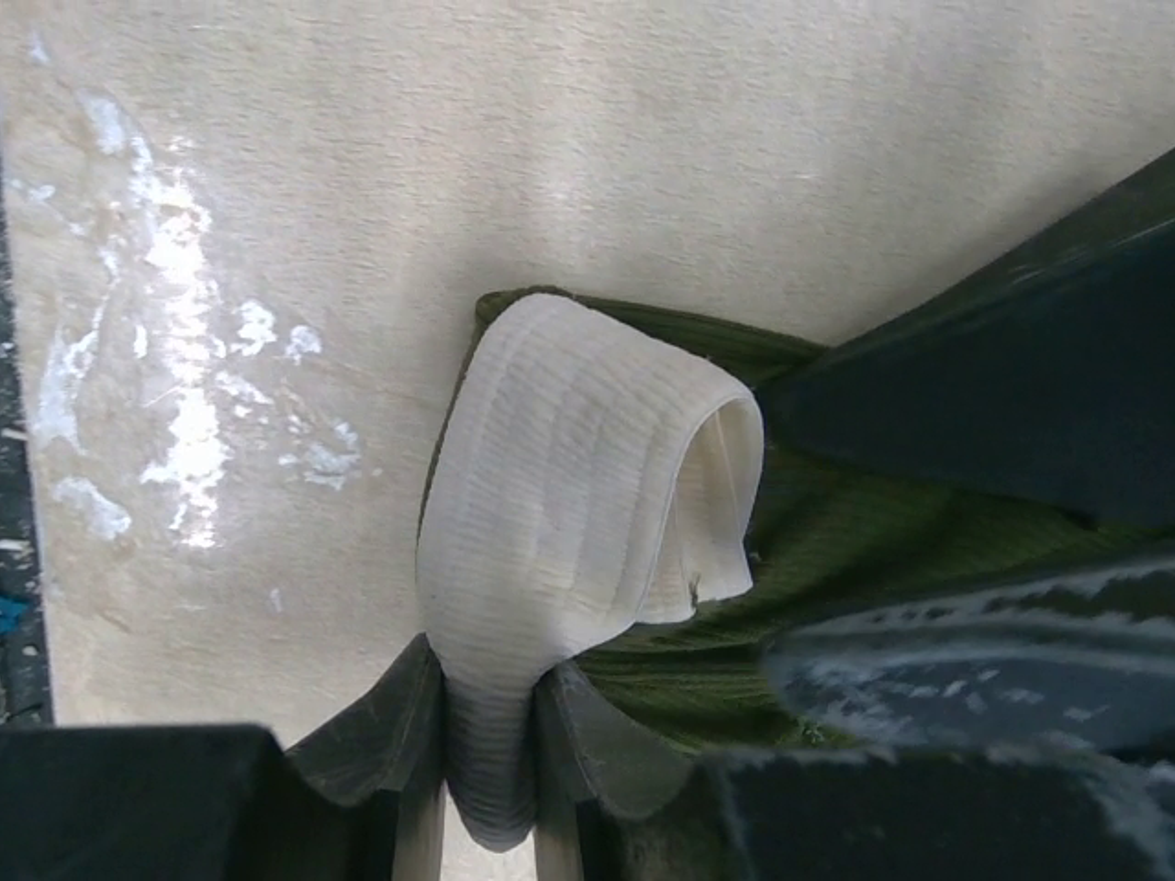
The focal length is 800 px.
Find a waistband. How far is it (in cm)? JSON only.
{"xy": [573, 479], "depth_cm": 11.0}
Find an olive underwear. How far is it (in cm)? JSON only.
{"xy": [885, 553], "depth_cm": 15.1}
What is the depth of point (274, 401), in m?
0.137
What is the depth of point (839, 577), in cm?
15.1
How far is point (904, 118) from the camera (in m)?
0.129
